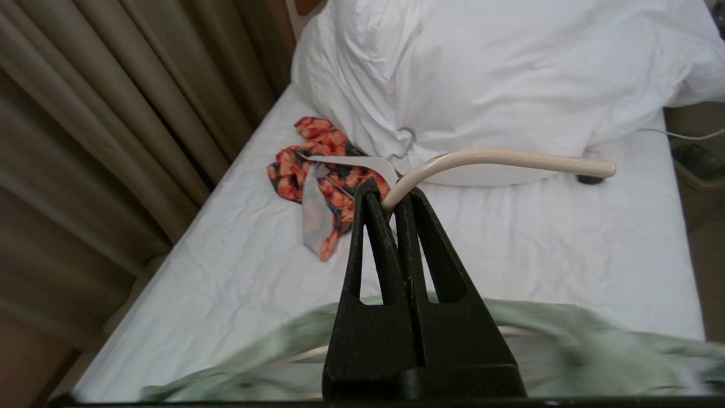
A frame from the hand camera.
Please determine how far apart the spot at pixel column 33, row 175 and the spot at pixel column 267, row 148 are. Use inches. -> Approx. 36.1 inches
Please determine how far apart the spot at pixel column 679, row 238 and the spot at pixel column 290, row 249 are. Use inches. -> Approx. 34.3 inches
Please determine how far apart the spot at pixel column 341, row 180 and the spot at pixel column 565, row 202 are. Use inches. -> Approx. 21.9 inches
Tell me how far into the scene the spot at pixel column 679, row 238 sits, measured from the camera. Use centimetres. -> Approx. 76.4 centimetres
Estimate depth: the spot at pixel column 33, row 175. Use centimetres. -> Approx. 132.2 centimetres
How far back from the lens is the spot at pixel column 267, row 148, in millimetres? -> Approx. 1167 millimetres
